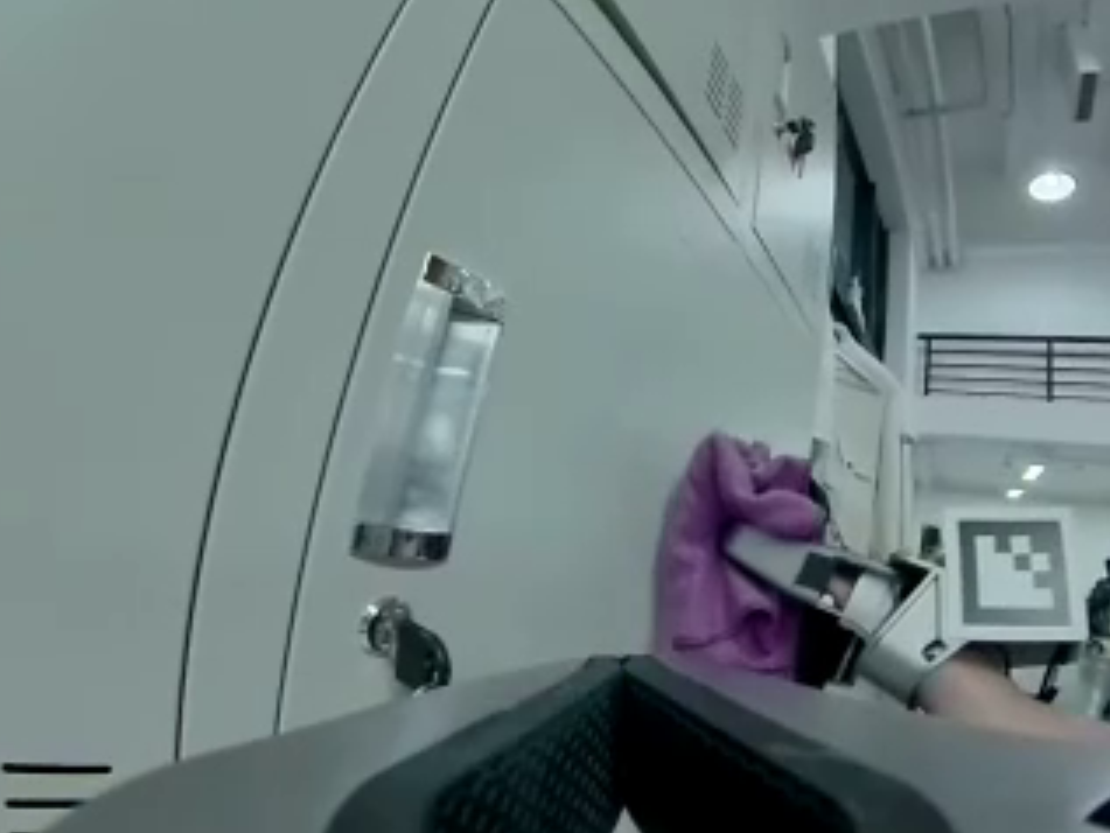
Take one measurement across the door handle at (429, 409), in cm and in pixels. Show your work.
Physical size ≈ 10.9 cm
Endpoints: (393, 564), (463, 271)
Apparent size = √((463 − 393)² + (564 − 271)²) = 301 px
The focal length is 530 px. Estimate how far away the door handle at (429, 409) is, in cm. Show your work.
Distance = focal length × physical size / apparent size = 530 × 10.9 / 301 = 19.2 cm
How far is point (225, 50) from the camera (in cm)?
11.1
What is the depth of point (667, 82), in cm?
30.4
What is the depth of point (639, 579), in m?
0.311
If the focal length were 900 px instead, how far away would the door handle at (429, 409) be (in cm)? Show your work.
Distance = focal length × physical size / apparent size = 900 × 10.9 / 301 = 32.6 cm
